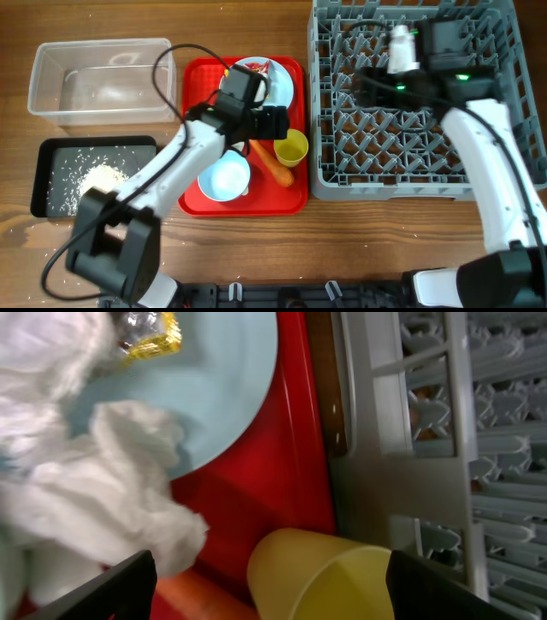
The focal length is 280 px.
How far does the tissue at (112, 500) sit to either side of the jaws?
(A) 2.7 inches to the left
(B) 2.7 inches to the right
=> (A) 2.7 inches to the left
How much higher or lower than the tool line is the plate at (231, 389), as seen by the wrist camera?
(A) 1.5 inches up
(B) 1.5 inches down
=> (A) 1.5 inches up
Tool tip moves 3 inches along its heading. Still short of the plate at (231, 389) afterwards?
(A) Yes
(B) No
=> (A) Yes
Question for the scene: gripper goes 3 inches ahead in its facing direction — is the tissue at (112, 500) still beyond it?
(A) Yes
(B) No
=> (B) No
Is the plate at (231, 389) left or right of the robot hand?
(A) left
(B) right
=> (A) left
